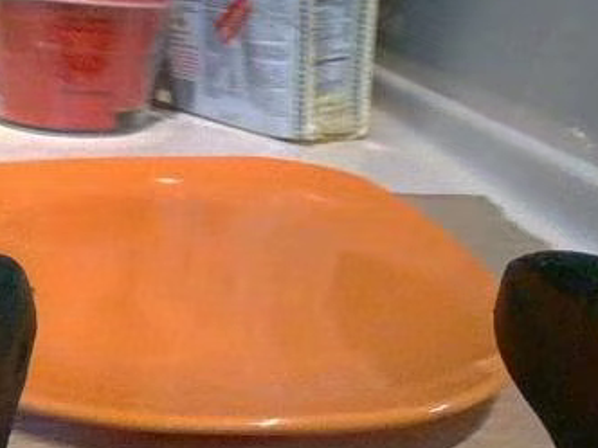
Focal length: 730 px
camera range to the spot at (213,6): 0.495m
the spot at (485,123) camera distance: 0.460m
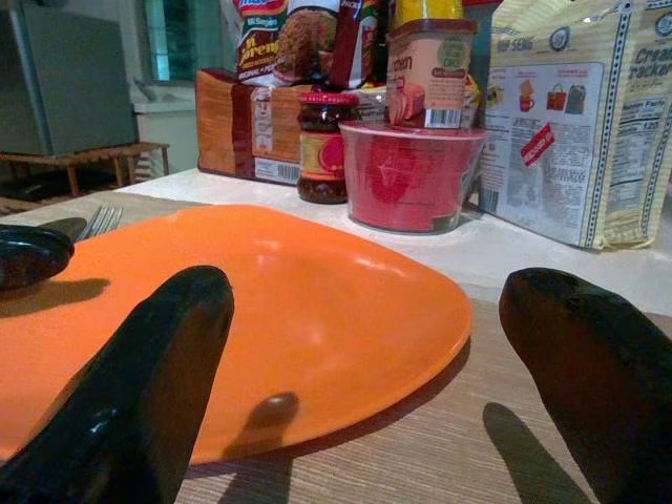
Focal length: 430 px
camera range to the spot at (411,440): 0.138m
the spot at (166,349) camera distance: 0.066m
